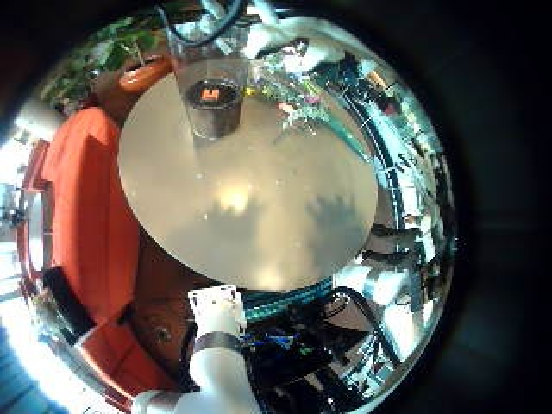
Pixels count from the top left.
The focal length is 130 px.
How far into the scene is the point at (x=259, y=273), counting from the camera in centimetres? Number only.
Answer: 25.8
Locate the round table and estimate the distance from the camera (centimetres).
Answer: (x=242, y=216), 25.6 centimetres
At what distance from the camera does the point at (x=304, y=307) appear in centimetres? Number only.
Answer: 33.6
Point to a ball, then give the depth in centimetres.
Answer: ball not visible
